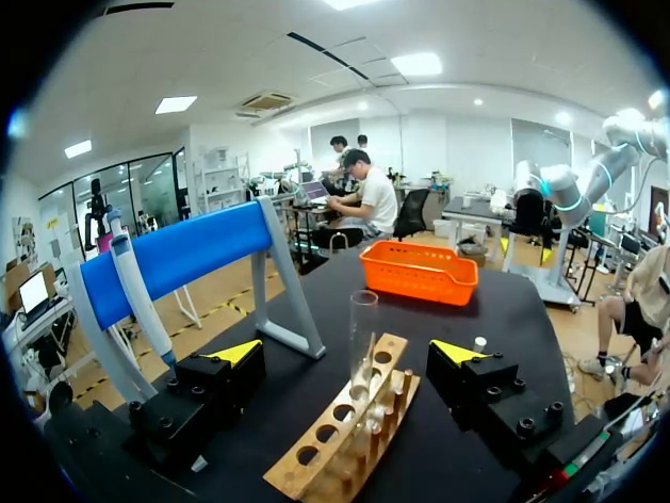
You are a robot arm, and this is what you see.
The estimated depth of the point at (216, 347) from the camera is 0.39 m.
The distance from the camera to the point at (266, 272) comes out to 2.61 m.
The estimated depth of the point at (190, 142) from the camera is 3.53 m.
The distance from the camera to the tube seen at (362, 335) is 0.17 m.
From the tube seen at (362, 335) to the point at (216, 347) it is 0.37 m.
The point at (330, 303) has a depth from the camera of 0.53 m.
The point at (166, 309) is at a depth of 1.87 m.
The point at (474, 158) lies at roughly 3.98 m from the camera.
